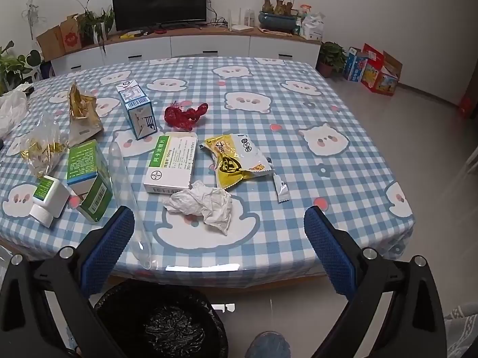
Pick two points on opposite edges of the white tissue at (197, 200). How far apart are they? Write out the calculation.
Actual size ≈ 6.8 cm
Edges: (177, 192), (231, 215)
Apparent size = √((231 − 177)² + (215 − 192)²) = 59 px
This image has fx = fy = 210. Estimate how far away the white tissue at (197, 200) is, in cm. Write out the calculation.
Depth = focal length × actual size / apparent size = 210 × 6.8 / 59 = 24.2 cm
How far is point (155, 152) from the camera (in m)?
0.296
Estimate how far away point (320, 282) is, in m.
0.554
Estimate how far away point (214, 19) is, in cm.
141.9
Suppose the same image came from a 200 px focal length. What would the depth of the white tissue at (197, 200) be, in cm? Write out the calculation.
Depth = focal length × actual size / apparent size = 200 × 6.8 / 59 = 23.1 cm
